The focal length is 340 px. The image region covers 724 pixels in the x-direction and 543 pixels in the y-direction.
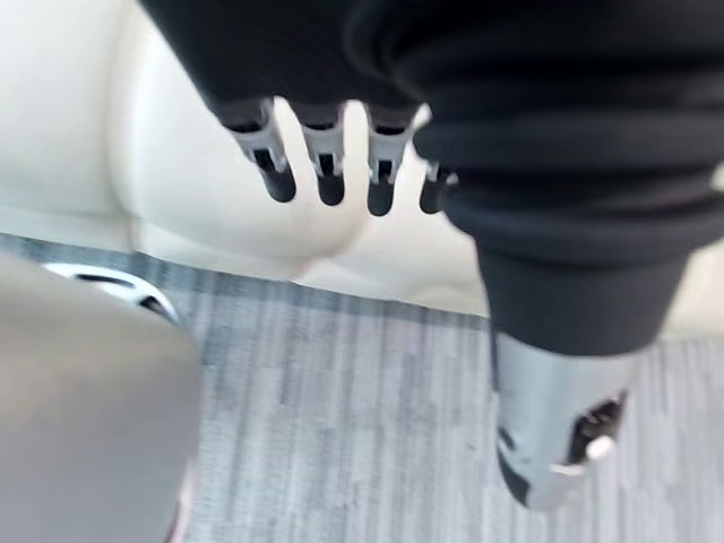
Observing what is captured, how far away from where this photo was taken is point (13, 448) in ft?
0.43

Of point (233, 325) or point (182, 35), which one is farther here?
point (233, 325)

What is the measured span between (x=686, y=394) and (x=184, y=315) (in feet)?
5.40

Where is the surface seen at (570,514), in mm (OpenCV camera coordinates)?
(533, 620, 908)

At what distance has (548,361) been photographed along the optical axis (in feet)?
0.29

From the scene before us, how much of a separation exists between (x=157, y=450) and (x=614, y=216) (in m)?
0.20

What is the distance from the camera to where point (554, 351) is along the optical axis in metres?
0.09

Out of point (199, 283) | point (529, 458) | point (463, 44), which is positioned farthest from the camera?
point (199, 283)

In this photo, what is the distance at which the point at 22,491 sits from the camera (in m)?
0.13

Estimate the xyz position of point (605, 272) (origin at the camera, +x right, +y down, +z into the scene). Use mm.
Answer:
(49, -2, 71)

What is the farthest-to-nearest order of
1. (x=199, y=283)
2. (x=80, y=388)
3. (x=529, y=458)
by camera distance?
(x=199, y=283) > (x=80, y=388) > (x=529, y=458)

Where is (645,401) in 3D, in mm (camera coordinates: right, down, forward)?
(896, 390, 1112)

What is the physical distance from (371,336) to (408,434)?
9.07 inches

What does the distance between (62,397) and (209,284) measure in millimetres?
477

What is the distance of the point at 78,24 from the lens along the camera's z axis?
0.23 m

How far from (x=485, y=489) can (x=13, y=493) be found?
898 mm

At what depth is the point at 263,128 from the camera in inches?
5.19

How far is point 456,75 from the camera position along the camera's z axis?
6.5cm

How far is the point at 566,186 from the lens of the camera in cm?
6.5

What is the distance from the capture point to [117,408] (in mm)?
173

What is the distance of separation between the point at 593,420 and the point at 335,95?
0.364 ft

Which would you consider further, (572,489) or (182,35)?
(572,489)

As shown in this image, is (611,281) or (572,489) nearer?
(611,281)
